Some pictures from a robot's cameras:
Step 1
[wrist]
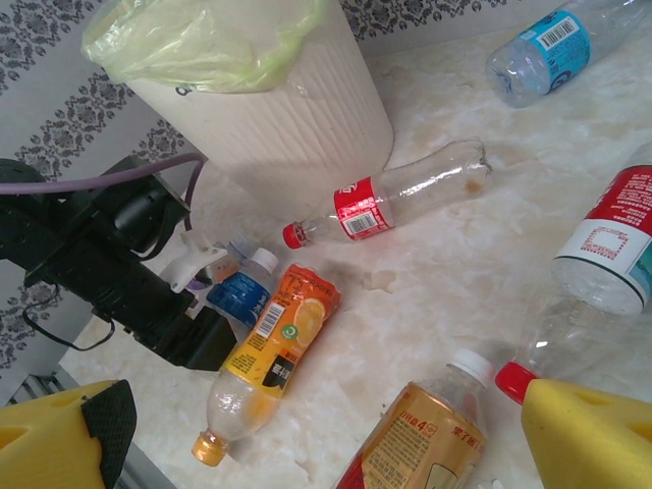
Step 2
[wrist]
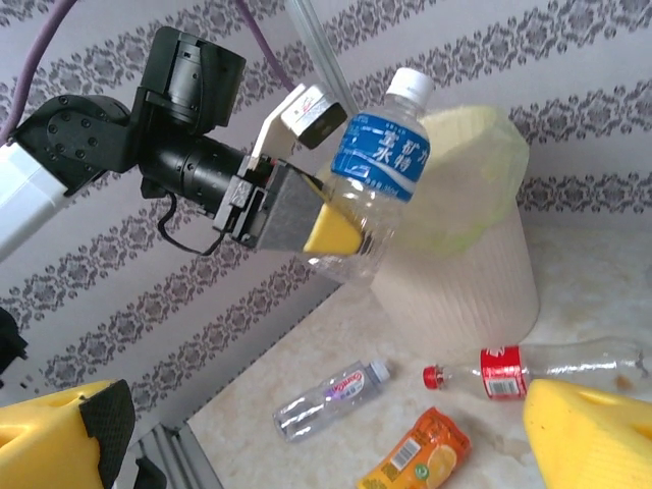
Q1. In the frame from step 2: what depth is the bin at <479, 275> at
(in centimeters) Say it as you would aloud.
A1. Forty-nine centimetres.

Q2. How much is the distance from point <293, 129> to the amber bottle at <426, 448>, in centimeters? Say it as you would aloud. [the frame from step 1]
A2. Thirty-two centimetres.

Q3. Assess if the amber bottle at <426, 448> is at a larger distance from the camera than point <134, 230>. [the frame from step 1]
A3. No.

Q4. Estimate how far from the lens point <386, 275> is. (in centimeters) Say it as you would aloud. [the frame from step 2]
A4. Fifty-two centimetres.

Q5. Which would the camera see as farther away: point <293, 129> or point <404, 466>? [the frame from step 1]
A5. Point <293, 129>.

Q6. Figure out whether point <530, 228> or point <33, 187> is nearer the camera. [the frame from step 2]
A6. Point <33, 187>.

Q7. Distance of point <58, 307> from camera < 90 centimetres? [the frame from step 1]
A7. Yes.

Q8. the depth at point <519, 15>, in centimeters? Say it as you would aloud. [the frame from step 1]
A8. Fifty-four centimetres.

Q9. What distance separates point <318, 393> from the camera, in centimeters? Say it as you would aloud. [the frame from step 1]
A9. Thirty-nine centimetres.

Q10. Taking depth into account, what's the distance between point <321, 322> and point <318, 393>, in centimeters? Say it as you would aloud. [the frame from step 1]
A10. Seven centimetres.

